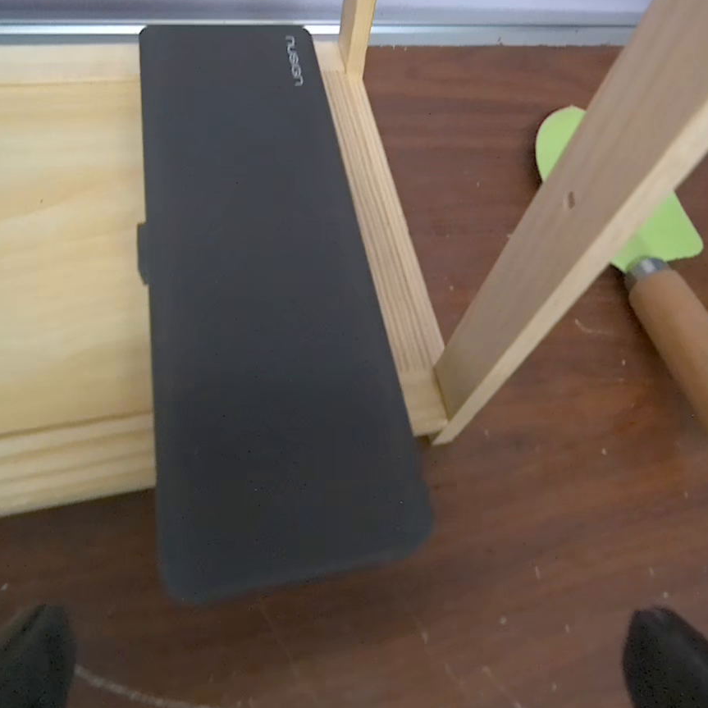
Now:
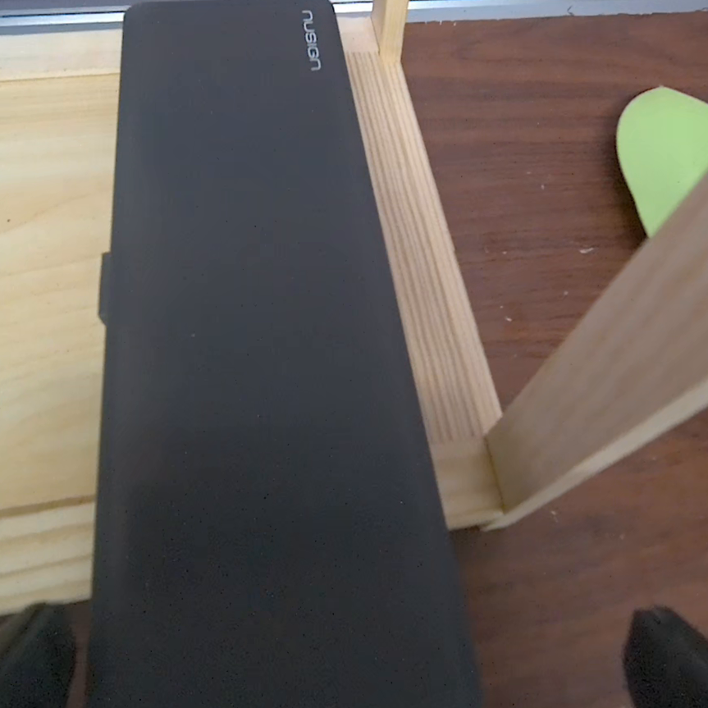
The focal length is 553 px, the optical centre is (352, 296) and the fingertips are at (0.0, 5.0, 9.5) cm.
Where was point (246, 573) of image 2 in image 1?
[269, 452]
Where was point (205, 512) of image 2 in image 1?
[235, 412]
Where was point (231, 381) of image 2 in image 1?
[247, 319]
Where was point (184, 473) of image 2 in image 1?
[217, 386]
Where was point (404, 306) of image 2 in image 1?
[373, 267]
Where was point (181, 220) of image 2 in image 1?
[199, 199]
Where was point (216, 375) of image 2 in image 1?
[235, 315]
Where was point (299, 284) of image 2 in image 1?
[294, 248]
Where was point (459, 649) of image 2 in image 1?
[419, 498]
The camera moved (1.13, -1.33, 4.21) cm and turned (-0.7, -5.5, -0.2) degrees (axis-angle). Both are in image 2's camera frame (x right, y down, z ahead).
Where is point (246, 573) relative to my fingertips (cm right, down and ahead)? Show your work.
Match in image 1: (269, 452)
Lens distortion: small
Corrected for the turn = (269, 452) rotated by (0.7, 5.5, 0.2) degrees = (322, 443)
Disparity in y = 443 - 573 = -130 px
Pixels from centre = 443 - 296 = 147 px
Depth = (focal length · move down - pixels from centre · move ahead) / disparity = (553 · (-1.33) - 147 · 4.21) / (-130) = (-735.49 - 618.87) / (-130) = -1354.36 / (-130) = 10.4 cm
Right of the camera ≈ -2.0 cm
Down from the camera ≈ 4.9 cm
Offset = (right, down, depth) - fingertips = (-2.0, 4.9, 10.4) - (0.0, 5.0, 9.5) = (-2.0, -0.1, 0.9) cm
Would closing now pinch that exact spot? maybe
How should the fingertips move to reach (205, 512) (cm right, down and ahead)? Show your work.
Match in image 1: (235, 412)
Lens distortion: small
Corrected for the turn = (235, 412) rotated by (0.7, 5.5, 0.2) degrees = (289, 403)
Disparity in y = 403 - 512 = -109 px
Pixels from centre = 403 - 296 = 107 px
Depth = (focal length · move down - pixels from centre · move ahead) / disparity = (553 · (-1.33) - 107 · 4.21) / (-109) = (-735.49 - 450.47) / (-109) = -1185.96 / (-109) = 10.9 cm
Right of the camera ≈ -2.9 cm
Down from the camera ≈ 3.9 cm
Offset = (right, down, depth) - fingertips = (-2.9, 3.9, 10.9) - (0.0, 5.0, 9.5) = (-2.9, -1.1, 1.4) cm
Would closing now pinch that exact spot? no
